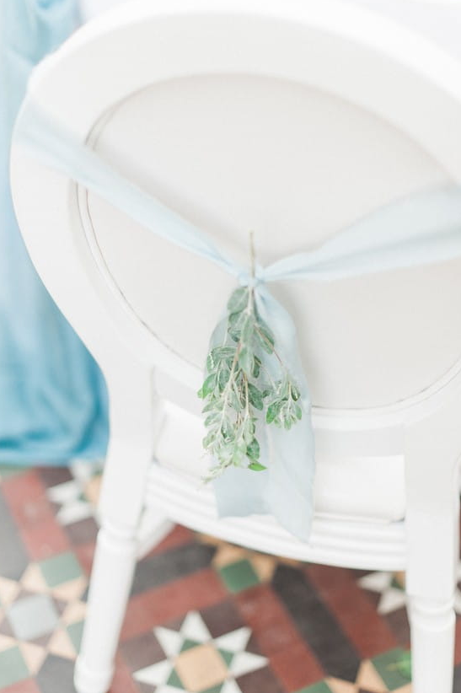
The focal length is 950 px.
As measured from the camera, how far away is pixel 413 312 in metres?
0.78

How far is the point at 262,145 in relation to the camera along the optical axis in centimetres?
70

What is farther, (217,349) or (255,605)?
(255,605)

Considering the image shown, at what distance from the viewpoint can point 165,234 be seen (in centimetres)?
77

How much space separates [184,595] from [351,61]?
3.53 ft

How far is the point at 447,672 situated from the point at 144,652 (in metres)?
0.51

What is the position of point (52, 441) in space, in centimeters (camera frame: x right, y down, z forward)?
(-33, 18, 175)

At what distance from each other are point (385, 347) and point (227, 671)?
2.49 feet

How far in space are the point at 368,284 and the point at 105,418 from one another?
3.42 feet

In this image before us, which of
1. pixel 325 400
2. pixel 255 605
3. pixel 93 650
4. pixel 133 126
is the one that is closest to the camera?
pixel 133 126

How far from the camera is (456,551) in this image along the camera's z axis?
103cm

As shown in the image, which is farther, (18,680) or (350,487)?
(18,680)

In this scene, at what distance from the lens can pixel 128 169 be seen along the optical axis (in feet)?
2.52

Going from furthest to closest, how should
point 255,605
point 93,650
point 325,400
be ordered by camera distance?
point 255,605 > point 93,650 > point 325,400

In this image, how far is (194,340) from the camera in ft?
2.99

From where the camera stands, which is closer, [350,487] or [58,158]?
[58,158]

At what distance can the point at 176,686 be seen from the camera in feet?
4.49

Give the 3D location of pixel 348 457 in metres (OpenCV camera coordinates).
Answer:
(0.12, 0.11, 0.96)

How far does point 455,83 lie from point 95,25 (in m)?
0.26

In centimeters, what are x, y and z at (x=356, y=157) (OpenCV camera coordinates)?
(9, -14, 68)

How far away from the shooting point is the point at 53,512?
1657mm

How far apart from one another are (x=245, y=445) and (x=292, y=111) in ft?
1.09

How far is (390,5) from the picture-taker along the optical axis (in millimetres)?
1036
